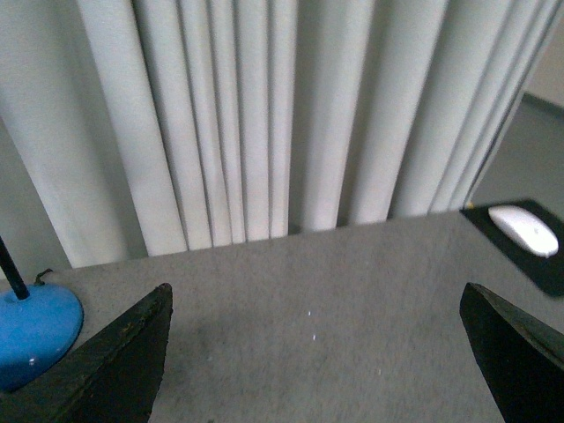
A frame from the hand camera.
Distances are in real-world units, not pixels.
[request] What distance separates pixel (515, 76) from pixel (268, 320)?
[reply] ~46.3 centimeters
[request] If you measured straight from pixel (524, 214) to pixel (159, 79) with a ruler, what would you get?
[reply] ~59.4 centimeters
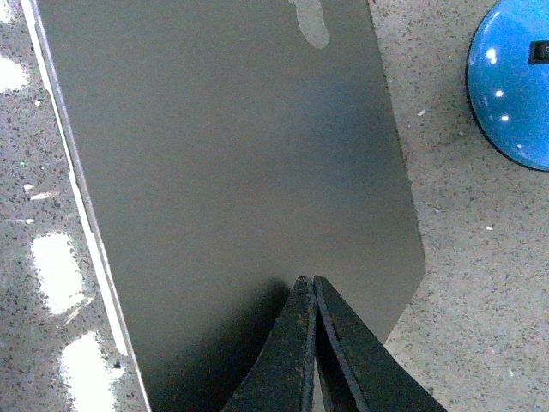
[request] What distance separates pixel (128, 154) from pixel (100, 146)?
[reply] ~0.6 centimeters
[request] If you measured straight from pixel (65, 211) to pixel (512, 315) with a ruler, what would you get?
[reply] ~32.9 centimeters
